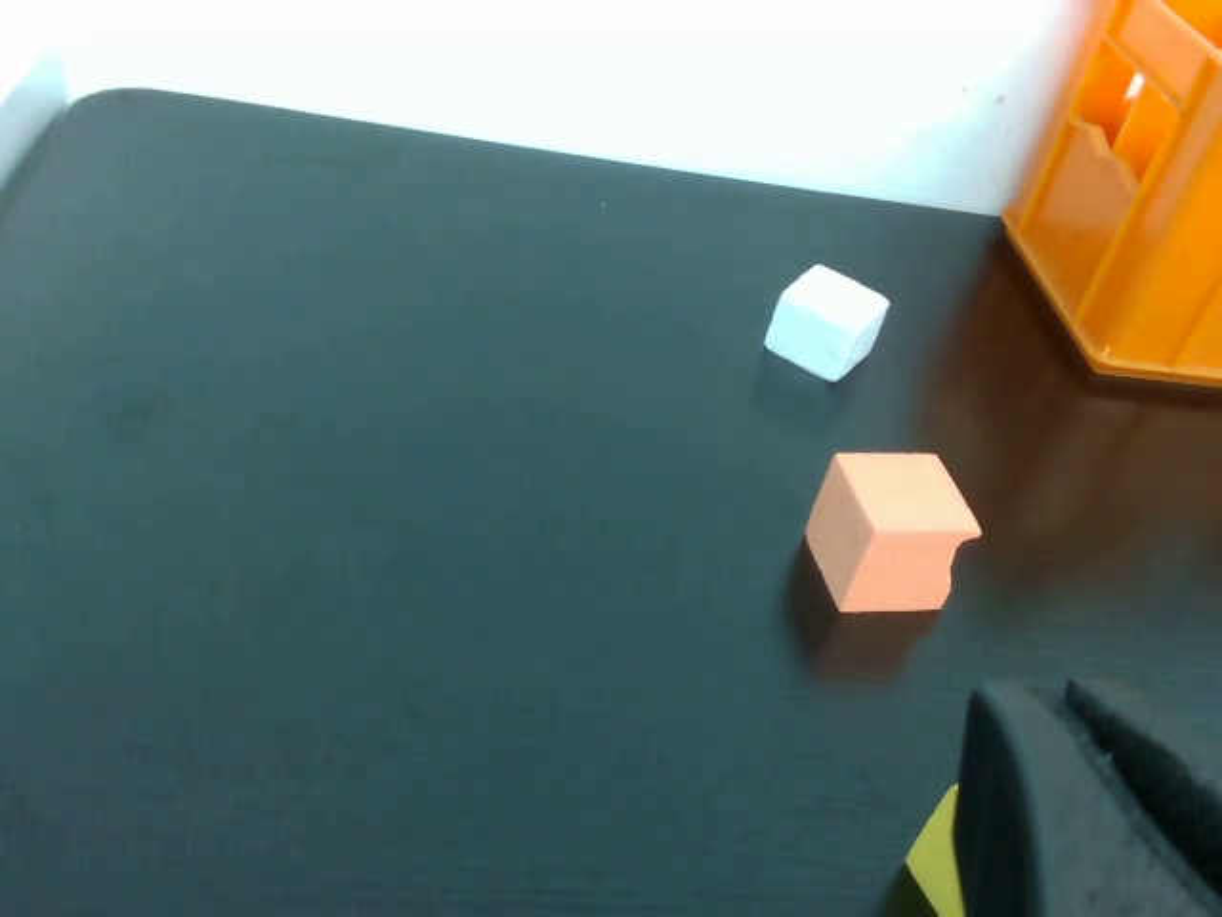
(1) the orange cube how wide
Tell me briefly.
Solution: Probably around 5.9 cm.
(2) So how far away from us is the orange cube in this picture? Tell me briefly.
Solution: Roughly 35.5 cm.
